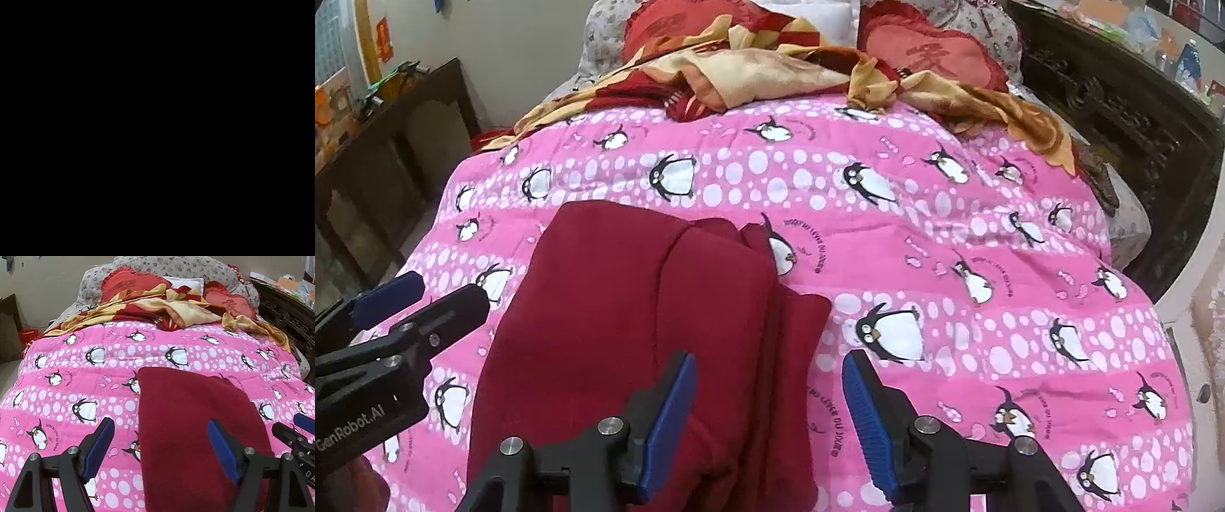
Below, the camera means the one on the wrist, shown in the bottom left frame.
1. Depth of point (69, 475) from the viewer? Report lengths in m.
Looks like 0.052 m.
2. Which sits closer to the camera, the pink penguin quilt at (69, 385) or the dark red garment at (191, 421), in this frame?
the dark red garment
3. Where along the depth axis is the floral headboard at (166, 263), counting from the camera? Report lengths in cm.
Roughly 70.9 cm from the viewpoint.
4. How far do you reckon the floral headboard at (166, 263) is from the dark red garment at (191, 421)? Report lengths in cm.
95.9 cm or so.
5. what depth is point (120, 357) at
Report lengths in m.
Around 0.332 m.
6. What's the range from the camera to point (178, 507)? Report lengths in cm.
I'd estimate 11.5 cm.
